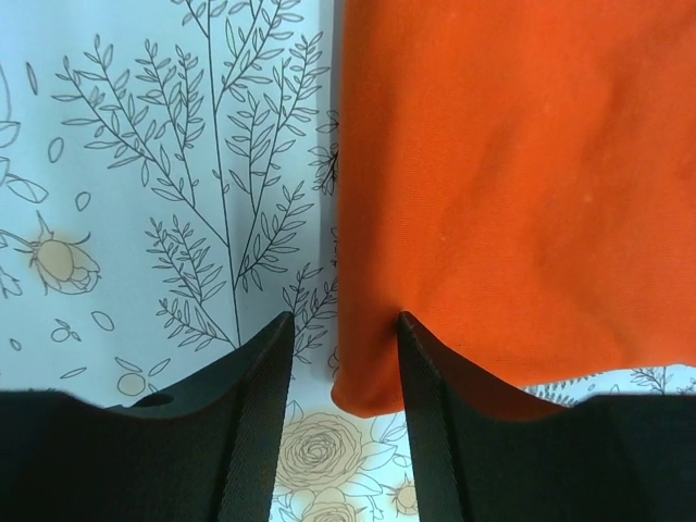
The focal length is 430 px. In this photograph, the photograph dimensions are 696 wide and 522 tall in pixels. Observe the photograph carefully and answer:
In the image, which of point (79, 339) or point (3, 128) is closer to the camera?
point (3, 128)

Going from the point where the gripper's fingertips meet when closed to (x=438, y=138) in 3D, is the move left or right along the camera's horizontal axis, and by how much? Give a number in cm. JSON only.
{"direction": "right", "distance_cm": 3.0}

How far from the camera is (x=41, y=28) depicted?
112 millimetres

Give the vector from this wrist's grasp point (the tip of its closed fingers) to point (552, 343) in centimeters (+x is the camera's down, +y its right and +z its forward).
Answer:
(1.2, 8.4, 2.2)

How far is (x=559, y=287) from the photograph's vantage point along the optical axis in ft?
0.537

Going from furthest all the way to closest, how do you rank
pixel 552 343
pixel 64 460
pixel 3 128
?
1. pixel 552 343
2. pixel 3 128
3. pixel 64 460

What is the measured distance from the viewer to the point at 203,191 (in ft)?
0.438

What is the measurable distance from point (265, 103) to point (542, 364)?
0.474ft

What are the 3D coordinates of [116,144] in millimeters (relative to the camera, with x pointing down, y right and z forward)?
(-36, -68, 124)

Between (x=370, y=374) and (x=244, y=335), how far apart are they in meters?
0.047

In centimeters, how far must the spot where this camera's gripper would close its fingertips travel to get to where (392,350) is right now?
2.1

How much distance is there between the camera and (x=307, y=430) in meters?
0.171

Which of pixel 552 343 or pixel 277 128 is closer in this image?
pixel 277 128

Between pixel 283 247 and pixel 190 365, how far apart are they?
54 mm

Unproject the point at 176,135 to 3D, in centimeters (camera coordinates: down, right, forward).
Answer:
(-3.9, -5.1, 12.7)

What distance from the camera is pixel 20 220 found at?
12.4cm

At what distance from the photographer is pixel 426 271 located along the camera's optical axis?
0.148 m

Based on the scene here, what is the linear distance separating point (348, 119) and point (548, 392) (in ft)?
0.500

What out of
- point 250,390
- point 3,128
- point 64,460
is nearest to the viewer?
point 64,460

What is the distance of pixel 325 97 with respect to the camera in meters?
0.133

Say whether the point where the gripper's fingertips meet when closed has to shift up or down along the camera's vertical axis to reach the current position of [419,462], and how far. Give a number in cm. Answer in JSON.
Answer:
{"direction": "down", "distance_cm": 2.6}

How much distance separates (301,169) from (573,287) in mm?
113

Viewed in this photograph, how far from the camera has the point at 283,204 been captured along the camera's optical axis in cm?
14.0

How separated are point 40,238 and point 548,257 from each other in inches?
6.70

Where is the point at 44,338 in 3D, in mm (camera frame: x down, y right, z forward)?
(24, -98, 137)

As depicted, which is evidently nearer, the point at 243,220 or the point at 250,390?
the point at 250,390

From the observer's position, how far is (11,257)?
127 millimetres
